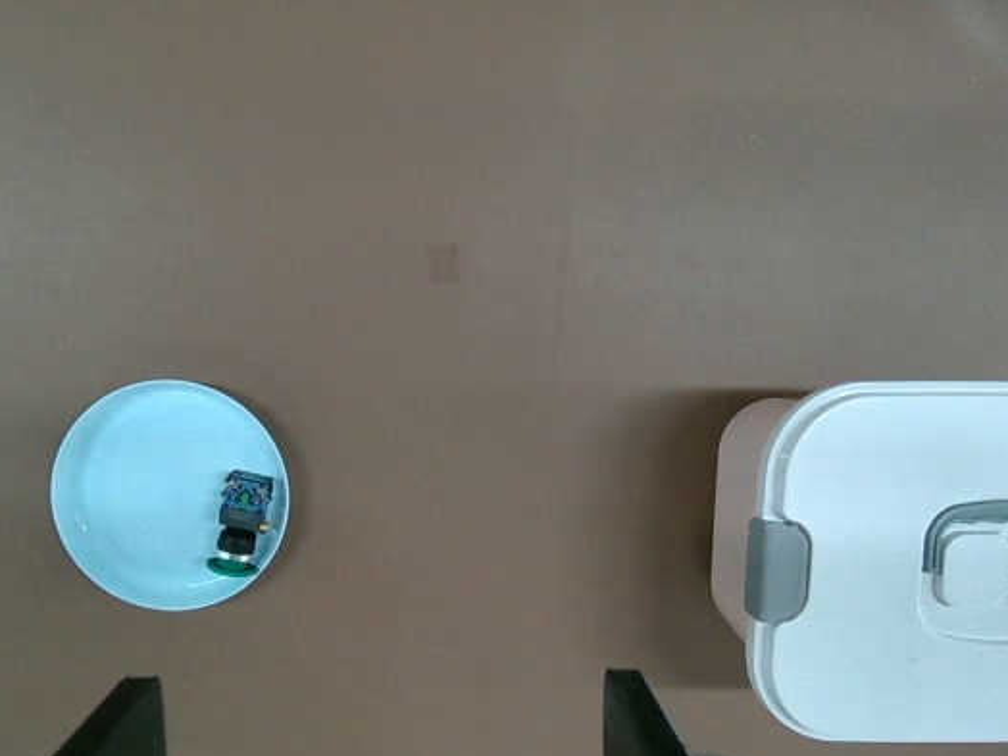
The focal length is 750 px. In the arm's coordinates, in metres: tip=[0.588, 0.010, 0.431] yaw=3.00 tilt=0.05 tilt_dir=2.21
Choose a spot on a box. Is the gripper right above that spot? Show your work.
Box: at (910, 562)
Where the gripper would land: (405, 416)
Error right in the image ≈ 0.316 m
Error up in the image ≈ -0.079 m
Image right, in the arm's axes = (cos(yaw), sin(yaw)) = (cos(3.00), sin(3.00)) = (-0.990, 0.141)
Image up, in the arm's axes = (-sin(yaw), cos(yaw)) = (-0.141, -0.990)
Move = error right × image right + error up × image up = 0.316 × (-0.990, 0.141) + (-0.079) × (-0.141, -0.990) = (-0.302, 0.123) m
New position = tip + move = (0.588, 0.010) + (-0.302, 0.123) = (0.286, 0.133) m
Length of the move = √((-0.302)² + 0.123²) = 0.326 m
Lined up (within 0.02 m)? 0.326 ≥ 0.02, so no
